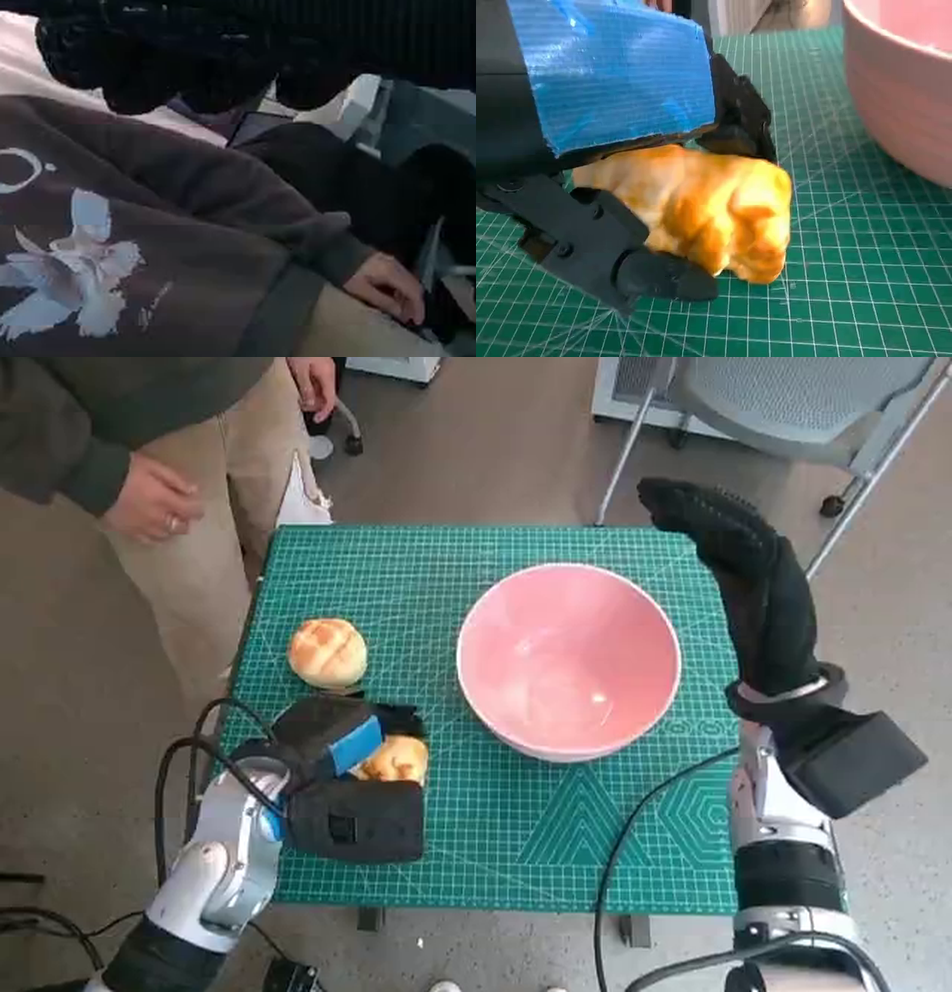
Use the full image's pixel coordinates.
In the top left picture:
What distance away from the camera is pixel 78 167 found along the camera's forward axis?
724 millimetres

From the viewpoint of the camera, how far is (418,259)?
1.501m

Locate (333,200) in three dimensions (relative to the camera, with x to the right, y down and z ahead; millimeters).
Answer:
(193, 46, 1365)

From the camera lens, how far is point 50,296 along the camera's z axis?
0.622m

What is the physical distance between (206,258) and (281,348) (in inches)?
4.69

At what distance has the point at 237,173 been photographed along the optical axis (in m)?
0.786

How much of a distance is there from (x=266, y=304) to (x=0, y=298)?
0.894 ft

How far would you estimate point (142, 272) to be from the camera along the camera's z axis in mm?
655

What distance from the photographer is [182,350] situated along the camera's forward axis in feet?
2.019

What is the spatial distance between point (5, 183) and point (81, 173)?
0.287 feet

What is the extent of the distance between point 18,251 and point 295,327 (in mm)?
297

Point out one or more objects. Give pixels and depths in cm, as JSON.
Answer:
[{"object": "person", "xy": [62, 299], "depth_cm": 62.2}]

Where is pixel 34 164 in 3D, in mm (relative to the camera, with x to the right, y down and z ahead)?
(-234, -16, 703)

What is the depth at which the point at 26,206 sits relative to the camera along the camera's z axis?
2.194 feet

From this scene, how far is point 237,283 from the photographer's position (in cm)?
67.4
